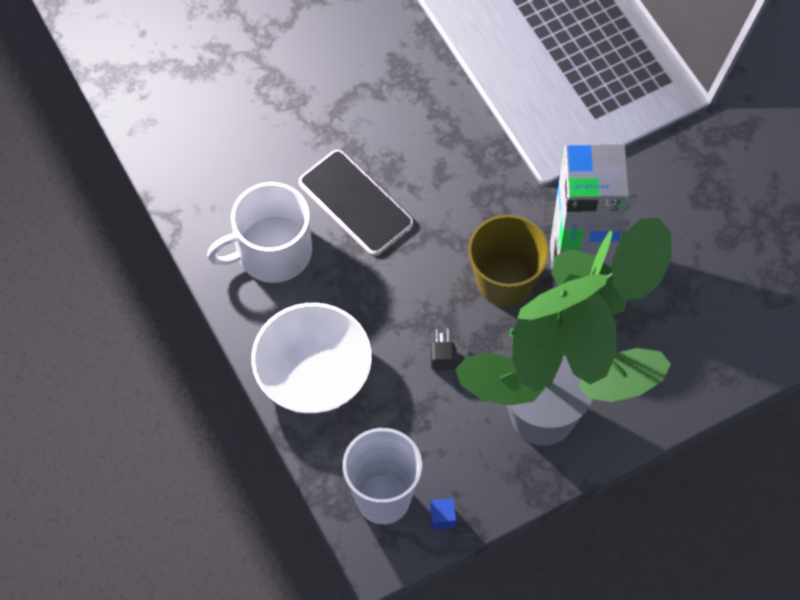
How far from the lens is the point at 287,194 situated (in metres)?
2.174

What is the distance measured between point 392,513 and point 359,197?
16.41 inches

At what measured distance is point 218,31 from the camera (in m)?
2.353

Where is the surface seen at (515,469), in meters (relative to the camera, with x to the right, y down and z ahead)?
(0.130, 0.190, 2.095)

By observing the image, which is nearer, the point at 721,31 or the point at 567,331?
the point at 567,331

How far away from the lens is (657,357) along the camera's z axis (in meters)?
1.816

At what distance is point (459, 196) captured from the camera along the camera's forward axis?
2.248m

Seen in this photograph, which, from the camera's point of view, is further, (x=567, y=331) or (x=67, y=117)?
(x=67, y=117)

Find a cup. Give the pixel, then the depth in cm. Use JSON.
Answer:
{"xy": [507, 258], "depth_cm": 220.5}

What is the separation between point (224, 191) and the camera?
225.2 centimetres

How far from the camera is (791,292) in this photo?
2190mm

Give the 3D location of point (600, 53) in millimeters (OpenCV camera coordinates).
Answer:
(250, -307, 2322)

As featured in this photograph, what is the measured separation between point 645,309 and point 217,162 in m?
0.547

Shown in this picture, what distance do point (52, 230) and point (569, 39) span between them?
1.050 meters

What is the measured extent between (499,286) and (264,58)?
1.515 feet

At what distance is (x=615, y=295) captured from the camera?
78.18 inches

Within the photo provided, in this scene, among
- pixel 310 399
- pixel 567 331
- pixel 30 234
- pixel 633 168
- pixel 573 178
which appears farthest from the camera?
pixel 30 234

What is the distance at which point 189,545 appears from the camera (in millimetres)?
2776

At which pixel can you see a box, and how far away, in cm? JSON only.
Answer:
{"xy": [590, 200], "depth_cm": 199.2}
